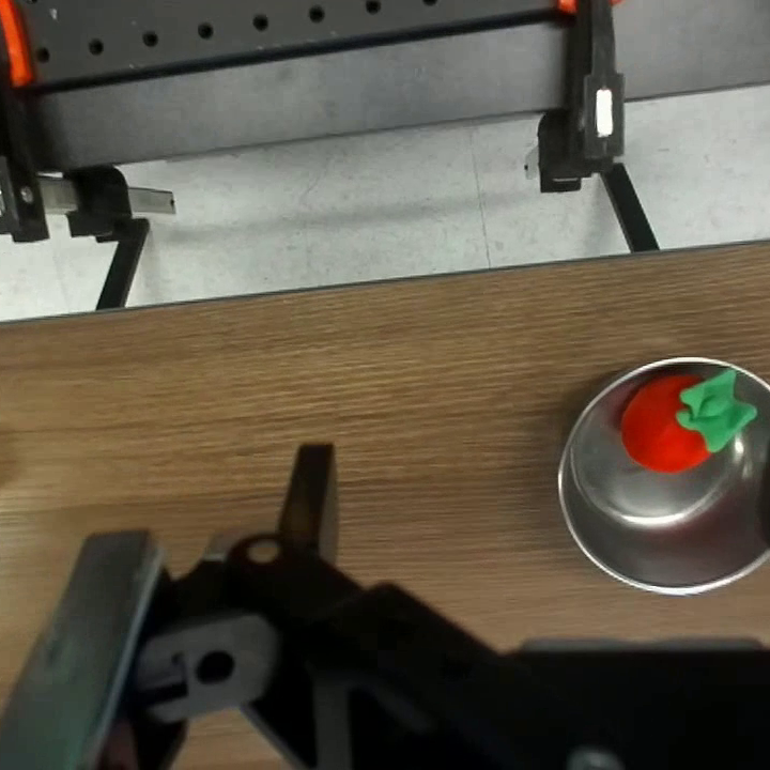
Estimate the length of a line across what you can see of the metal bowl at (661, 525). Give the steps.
True size ≈ 12.4 cm
Edges: (643, 587), (703, 359)
Size in the image = √((703 - 643)² + (587 - 359)²) = 236 px
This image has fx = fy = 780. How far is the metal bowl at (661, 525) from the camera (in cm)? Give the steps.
Distance from the camera = focal length × true size / size in the image = 780 × 12.4 / 236 = 41.0 cm
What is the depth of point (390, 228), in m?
1.095
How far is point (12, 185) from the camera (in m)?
0.343
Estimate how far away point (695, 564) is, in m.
0.418
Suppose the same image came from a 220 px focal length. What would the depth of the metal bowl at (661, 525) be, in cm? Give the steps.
Distance from the camera = focal length × true size / size in the image = 220 × 12.4 / 236 = 11.6 cm
